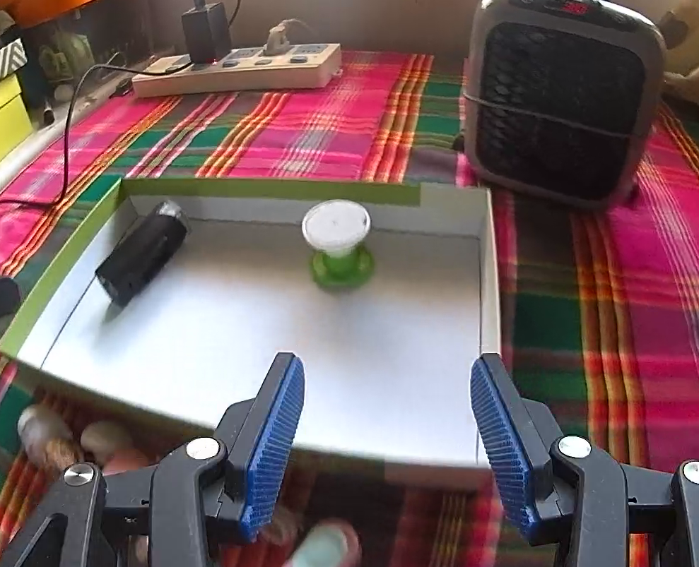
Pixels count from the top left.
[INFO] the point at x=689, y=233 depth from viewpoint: 23 centimeters.
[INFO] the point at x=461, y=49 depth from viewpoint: 48 centimeters.
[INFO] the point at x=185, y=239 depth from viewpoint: 27 centimeters.
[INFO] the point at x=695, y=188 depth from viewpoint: 27 centimeters.
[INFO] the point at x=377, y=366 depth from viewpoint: 20 centimeters.
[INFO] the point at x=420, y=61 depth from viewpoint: 44 centimeters.
